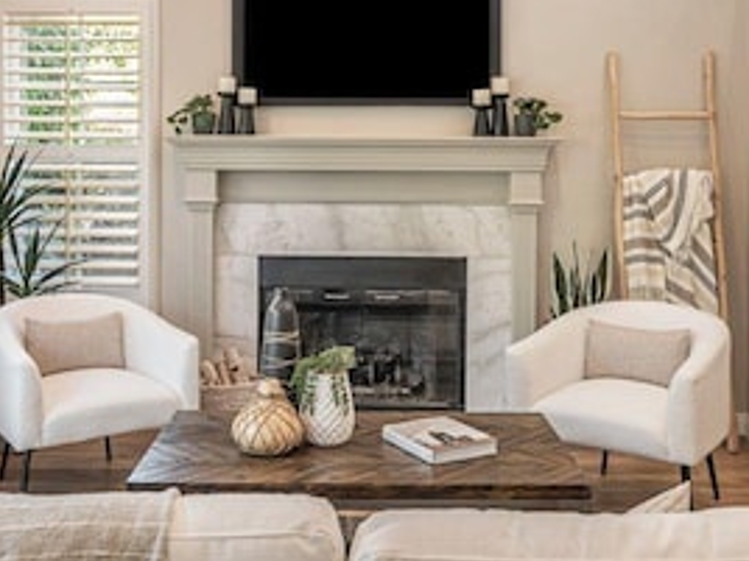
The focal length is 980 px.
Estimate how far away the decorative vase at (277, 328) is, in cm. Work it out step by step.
Endpoints: (283, 288), (278, 380)
Real size ≈ 32.9 cm
Size in the image = √((283 - 278)² + (380 - 288)²) = 92 px
Depth = focal length · real size / size in the image = 980 · 32.9 / 92 = 350.5 cm
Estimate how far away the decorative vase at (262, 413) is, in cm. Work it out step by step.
Endpoints: (267, 377), (267, 457)
Real size ≈ 23.4 cm
Size in the image = 457 - 377 = 80 px
Depth = focal length · real size / size in the image = 980 · 23.4 / 80 = 286.6 cm
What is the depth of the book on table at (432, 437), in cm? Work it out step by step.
Endpoints: (387, 444), (495, 437)
Real size ≈ 32.2 cm
Size in the image = √((495 - 387)² + (444 - 437)²) = 108 px
Depth = focal length · real size / size in the image = 980 · 32.2 / 108 = 292.2 cm
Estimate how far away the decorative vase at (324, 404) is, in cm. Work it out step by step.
Endpoints: (327, 371), (327, 447)
Real size ≈ 23.0 cm
Size in the image = 447 - 371 = 76 px
Depth = focal length · real size / size in the image = 980 · 23.0 / 76 = 296.6 cm
